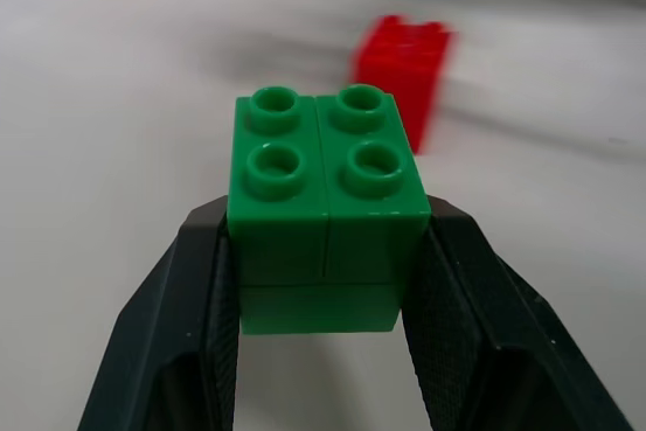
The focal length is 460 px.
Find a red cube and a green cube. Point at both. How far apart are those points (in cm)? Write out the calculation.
Red cube: pixel (401, 65), depth: about 16.2 cm
Green cube: pixel (319, 194), depth: about 7.6 cm
Offset across the image: about 5.8 cm
Depth offset = 16.2 - 7.6 = 8.6 cm
Distance = sqrt(offset across the image^2 + depth offset^2) = sqrt(5.8^2 + 8.6^2) = 10.4 cm
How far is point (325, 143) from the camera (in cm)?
8.5
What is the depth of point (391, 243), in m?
0.077
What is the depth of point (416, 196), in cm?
7.5
